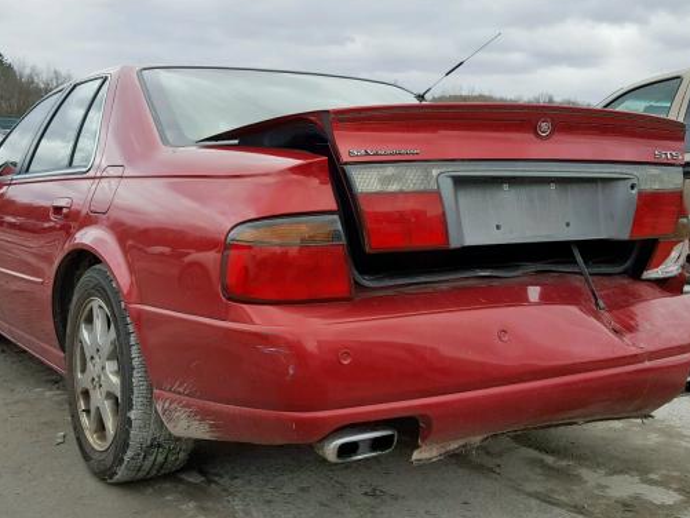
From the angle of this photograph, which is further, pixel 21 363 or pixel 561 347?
pixel 21 363

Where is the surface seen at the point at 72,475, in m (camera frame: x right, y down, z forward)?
(-0.97, 0.77, 2.85)

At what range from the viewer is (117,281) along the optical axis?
2.54m

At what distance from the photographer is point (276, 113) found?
308 cm

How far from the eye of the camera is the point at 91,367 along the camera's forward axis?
9.31ft

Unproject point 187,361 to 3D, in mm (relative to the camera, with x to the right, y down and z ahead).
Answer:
(-439, 286, 2240)

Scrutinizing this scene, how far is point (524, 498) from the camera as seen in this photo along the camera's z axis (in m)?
2.68

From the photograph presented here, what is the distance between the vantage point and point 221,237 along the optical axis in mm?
2120

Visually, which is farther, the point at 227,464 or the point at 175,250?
the point at 227,464

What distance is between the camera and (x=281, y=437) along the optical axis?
2.08m

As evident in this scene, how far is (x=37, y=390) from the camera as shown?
12.7 feet

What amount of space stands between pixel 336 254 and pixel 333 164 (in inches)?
10.5

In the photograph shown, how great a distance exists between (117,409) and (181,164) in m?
0.89

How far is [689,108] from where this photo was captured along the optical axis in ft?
17.6

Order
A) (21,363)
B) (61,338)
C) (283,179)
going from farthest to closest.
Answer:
(21,363) > (61,338) > (283,179)

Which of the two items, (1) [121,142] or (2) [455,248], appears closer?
(2) [455,248]

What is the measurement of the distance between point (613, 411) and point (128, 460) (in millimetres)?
1526

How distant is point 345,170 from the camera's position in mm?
2127

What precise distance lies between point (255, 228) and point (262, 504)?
1019 millimetres

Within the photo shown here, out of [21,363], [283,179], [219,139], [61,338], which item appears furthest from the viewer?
[21,363]

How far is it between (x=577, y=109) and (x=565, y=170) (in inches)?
8.0

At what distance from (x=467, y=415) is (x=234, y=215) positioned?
81 cm

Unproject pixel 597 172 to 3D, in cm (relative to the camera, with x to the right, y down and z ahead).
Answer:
(78, -27, 248)
